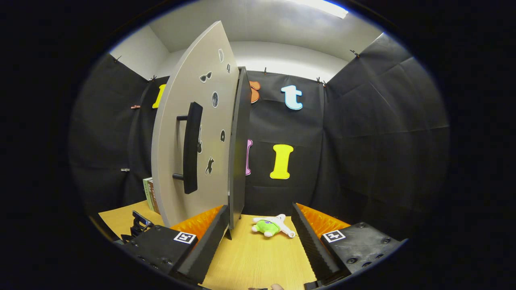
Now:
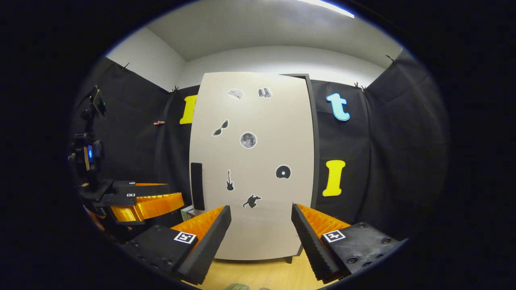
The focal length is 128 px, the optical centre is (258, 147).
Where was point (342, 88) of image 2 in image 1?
[301, 81]
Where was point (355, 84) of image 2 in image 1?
[317, 79]
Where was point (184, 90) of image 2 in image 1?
[161, 79]
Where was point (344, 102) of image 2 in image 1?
[299, 93]
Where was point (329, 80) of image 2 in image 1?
[289, 74]
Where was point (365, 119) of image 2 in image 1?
[320, 110]
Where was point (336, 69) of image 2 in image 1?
[303, 65]
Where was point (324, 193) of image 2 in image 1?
[271, 175]
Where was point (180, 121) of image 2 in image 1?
[153, 106]
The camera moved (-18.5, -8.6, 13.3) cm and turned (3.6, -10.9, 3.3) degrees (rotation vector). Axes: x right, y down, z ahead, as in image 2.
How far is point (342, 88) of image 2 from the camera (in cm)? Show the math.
In image 1: (301, 81)
Lens distortion: too large to triangulate
Estimated depth ≈ 87.4 cm
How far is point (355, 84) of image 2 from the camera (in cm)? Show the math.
In image 1: (317, 79)
Lens distortion: too large to triangulate
Estimated depth ≈ 85.4 cm
